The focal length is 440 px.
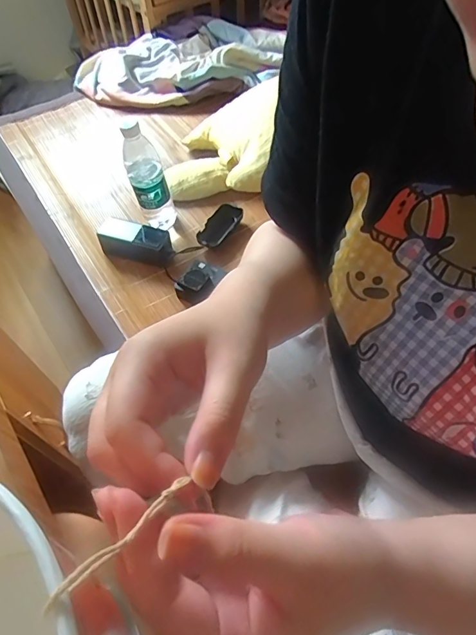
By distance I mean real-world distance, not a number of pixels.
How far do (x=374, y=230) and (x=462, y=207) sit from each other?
54mm

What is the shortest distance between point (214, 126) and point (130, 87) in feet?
1.096

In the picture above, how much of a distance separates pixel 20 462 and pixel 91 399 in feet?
0.297

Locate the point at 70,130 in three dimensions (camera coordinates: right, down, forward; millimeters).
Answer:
(-400, -446, 1051)

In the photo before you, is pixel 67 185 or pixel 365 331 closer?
pixel 365 331

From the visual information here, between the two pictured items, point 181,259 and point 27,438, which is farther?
point 181,259

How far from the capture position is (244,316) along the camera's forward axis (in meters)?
0.247

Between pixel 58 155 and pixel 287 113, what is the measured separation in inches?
36.85

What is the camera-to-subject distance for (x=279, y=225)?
406 millimetres

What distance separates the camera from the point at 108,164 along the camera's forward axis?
46.43 inches

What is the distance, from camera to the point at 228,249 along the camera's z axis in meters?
0.831

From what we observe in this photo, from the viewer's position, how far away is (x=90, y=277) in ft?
2.569

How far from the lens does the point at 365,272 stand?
0.317 m

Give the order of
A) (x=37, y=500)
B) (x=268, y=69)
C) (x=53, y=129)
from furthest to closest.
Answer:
(x=53, y=129) > (x=268, y=69) > (x=37, y=500)

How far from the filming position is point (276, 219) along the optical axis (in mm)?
406

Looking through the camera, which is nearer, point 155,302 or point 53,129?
point 155,302

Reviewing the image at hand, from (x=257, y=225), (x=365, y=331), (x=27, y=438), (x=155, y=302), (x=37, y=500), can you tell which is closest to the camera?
(x=365, y=331)

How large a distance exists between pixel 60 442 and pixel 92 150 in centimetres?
76.9

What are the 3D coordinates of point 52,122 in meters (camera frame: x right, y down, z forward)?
(-0.472, -0.497, 1.121)

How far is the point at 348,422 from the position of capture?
0.457m

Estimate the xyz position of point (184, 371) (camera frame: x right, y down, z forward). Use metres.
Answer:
(-0.026, 0.027, 0.217)

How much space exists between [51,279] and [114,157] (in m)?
0.412

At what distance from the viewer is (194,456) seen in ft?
0.622
